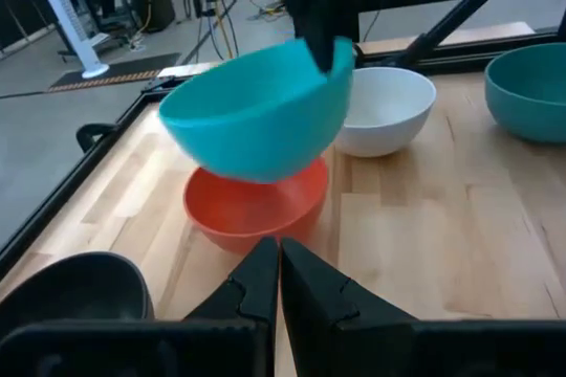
(1) Please state whether the red bowl at (254,209) is down or up from the teal bowl at (260,110) in the image frame.
Solution: down
(2) Is 120 millimeters forward too far, in the sense that the gripper's fingertips would go past the red bowl at (254,209)? Answer yes or no.
Solution: no
(3) Along the camera's depth axis, is the teal bowl at (260,110) farther or closer than the red bowl at (254,209)?
Solution: closer
